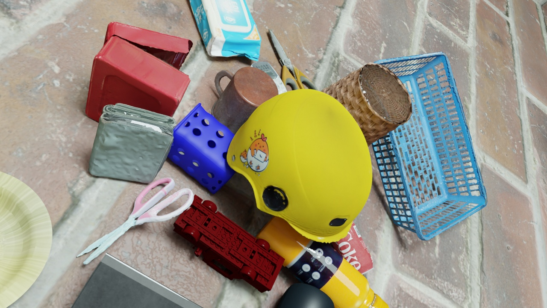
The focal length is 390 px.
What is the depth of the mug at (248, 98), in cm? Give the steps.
Endpoints: (213, 116), (263, 71)
Physical span ≈ 12.3 cm
Span in the image = √((263 − 213)² + (116 − 71)²) = 67 px
Depth = focal length × physical span / span in the image = 390 × 12.3 / 67 = 71.6 cm
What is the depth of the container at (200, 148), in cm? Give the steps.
Endpoints: (176, 124), (232, 175)
Physical span ≈ 12.4 cm
Span in the image = √((232 − 176)² + (175 − 124)²) = 76 px
Depth = focal length × physical span / span in the image = 390 × 12.4 / 76 = 63.6 cm
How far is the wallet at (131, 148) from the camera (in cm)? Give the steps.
Endpoints: (139, 107), (122, 180)
Physical span ≈ 10.6 cm
Span in the image = √((139 − 122)² + (180 − 107)²) = 75 px
Depth = focal length × physical span / span in the image = 390 × 10.6 / 75 = 55.1 cm
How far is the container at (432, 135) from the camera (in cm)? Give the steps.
Endpoints: (391, 58), (439, 234)
Physical span ≈ 39.5 cm
Span in the image = √((439 − 391)² + (234 − 58)²) = 182 px
Depth = focal length × physical span / span in the image = 390 × 39.5 / 182 = 84.6 cm
